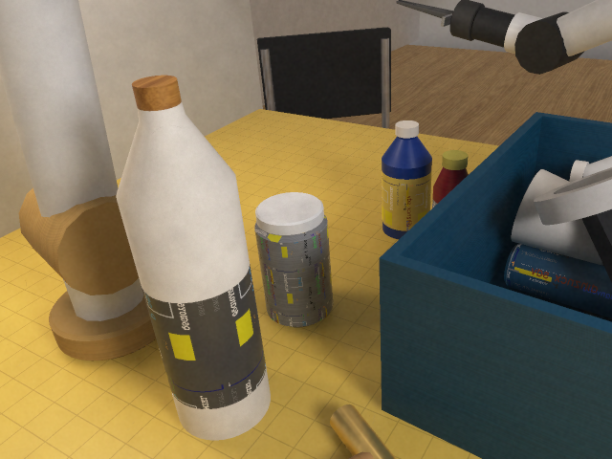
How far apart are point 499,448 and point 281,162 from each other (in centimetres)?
69.1

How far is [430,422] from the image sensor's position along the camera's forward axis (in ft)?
1.585

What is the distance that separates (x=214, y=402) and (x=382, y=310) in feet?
0.537

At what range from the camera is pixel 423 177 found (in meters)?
0.724

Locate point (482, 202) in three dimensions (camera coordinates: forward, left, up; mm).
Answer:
(566, -182, 28)

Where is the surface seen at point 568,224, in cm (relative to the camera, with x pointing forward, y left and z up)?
(57.2, -27.5, 0.6)

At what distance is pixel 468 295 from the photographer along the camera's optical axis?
1.295 feet

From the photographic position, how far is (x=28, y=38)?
1.560 feet

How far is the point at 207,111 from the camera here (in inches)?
46.08

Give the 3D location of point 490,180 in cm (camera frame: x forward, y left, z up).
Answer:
(56.8, -19.0, 5.1)

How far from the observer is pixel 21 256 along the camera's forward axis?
81.4 cm

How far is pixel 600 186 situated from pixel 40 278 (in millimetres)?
677

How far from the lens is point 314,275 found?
0.594m

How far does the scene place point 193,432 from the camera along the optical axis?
51.1 cm

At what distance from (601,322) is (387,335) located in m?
0.171

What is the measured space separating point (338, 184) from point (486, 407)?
0.554 m

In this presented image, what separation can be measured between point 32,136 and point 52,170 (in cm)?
3.4

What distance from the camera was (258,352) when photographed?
496 millimetres
